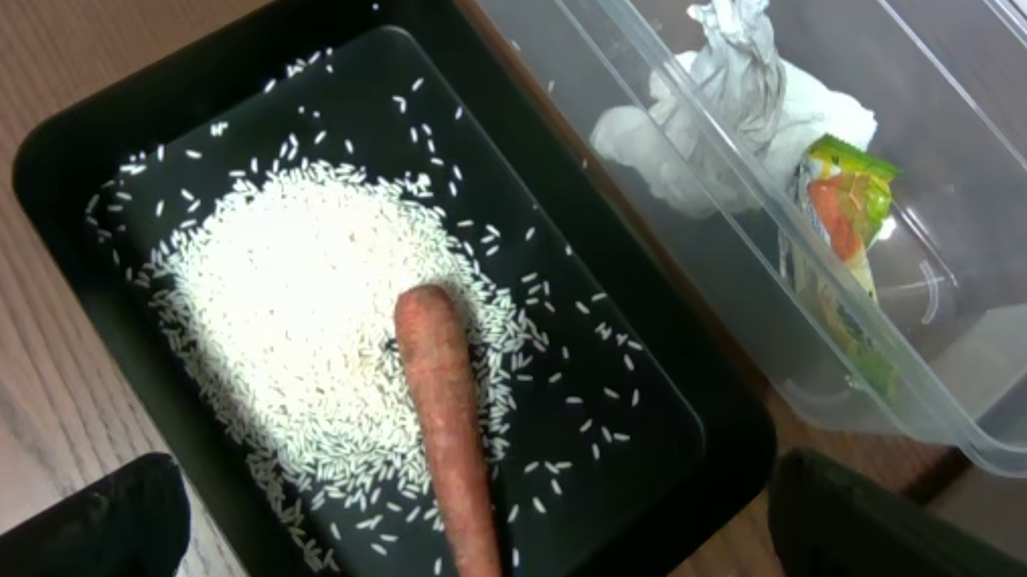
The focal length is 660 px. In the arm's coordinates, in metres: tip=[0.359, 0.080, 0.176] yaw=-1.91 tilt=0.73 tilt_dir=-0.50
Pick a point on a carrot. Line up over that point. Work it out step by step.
Carrot: at (430, 331)
Going straight down, the gripper lands at: (405, 451)
Gap right in the image ~ 0.006 m
Gap up in the image ~ 0.046 m
Image right, in the arm's axes = (cos(yaw), sin(yaw)) = (cos(-1.91), sin(-1.91)) = (-0.333, -0.943)
Image up, in the arm's axes = (-sin(yaw), cos(yaw)) = (0.943, -0.333)
Move = gap right * image right + gap up * image up = 0.006 * (-0.333, -0.943) + 0.046 * (0.943, -0.333) = (0.041, -0.021) m
New position = tip + move = (0.359, 0.080) + (0.041, -0.021) = (0.400, 0.059) m
Length of the move = sqrt(0.041**2 + (-0.021)**2) = 0.046 m
Lined up to begin with (within 0.02 m)? 0.046 >= 0.02, so no
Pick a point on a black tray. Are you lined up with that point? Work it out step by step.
Black tray: at (651, 497)
Going straight down, the gripper lands at: (405, 451)
Gap right in the image ~ 0.104 m
Gap up in the image ~ -0.017 m
Image right, in the arm's axes = (cos(yaw), sin(yaw)) = (cos(-1.91), sin(-1.91)) = (-0.333, -0.943)
Image up, in the arm's axes = (-sin(yaw), cos(yaw)) = (0.943, -0.333)
Move = gap right * image right + gap up * image up = 0.104 * (-0.333, -0.943) + (-0.017) * (0.943, -0.333) = (-0.051, -0.092) m
New position = tip + move = (0.359, 0.080) + (-0.051, -0.092) = (0.308, -0.012) m
Length of the move = sqrt((-0.051)**2 + (-0.092)**2) = 0.105 m
Lined up (within 0.02 m)? 0.105 >= 0.02, so no
